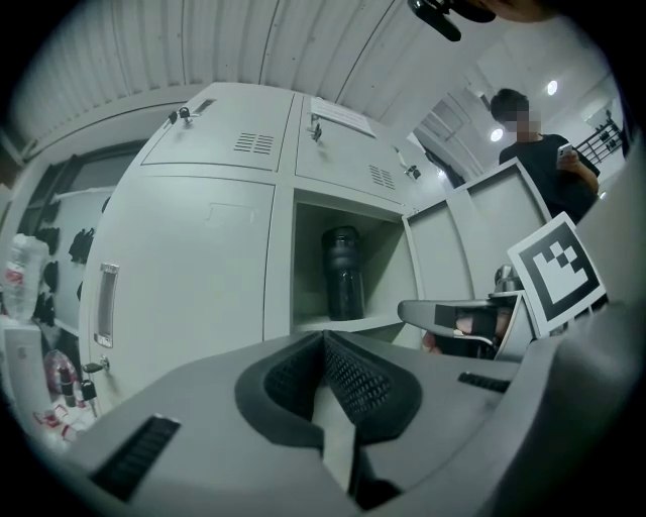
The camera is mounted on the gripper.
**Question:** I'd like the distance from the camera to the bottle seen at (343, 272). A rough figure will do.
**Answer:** ~0.30 metres

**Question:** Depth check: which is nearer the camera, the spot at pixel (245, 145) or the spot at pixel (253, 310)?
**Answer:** the spot at pixel (253, 310)

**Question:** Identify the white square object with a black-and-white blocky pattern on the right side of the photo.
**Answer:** It is a printed square visual marker, like those used for camera tracking.

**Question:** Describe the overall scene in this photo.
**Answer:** A gripper with dark, textured fingers is in front of a set of pale metal lockers, one of which is open with a dark bottle inside. Keys hang from some of the locker locks, and a person in a dark shirt stands in the background on the right holding a phone. The room has a ribbed pale surface overhead and bright ceiling lights.

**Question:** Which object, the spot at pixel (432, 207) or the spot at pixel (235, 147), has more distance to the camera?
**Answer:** the spot at pixel (432, 207)

